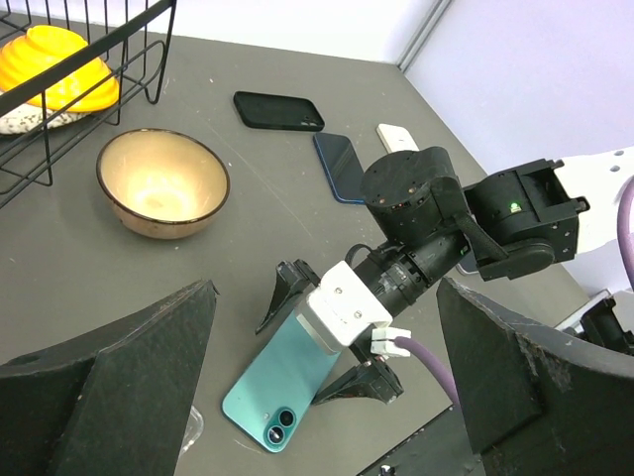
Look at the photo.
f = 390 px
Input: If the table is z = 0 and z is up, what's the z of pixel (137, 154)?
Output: Its height is 4 cm.
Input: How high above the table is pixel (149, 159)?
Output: It's 4 cm up.
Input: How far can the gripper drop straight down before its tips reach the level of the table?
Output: The drop is 26 cm.
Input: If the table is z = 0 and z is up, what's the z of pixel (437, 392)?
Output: Its height is 0 cm.
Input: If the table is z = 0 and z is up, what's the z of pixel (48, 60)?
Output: It's 7 cm up.
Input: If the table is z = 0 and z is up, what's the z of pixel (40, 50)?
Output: It's 8 cm up.
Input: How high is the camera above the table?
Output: The camera is at 37 cm.
